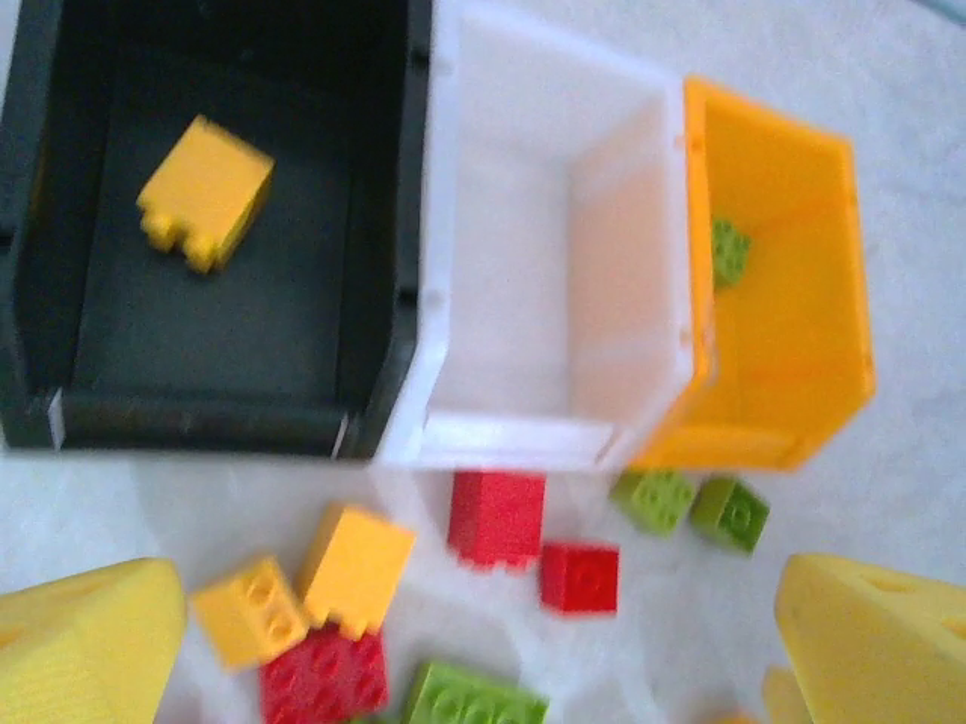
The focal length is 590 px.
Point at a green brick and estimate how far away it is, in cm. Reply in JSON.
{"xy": [729, 249], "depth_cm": 34.4}
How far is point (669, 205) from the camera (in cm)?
25.6
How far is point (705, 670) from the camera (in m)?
0.326
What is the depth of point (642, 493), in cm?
30.1
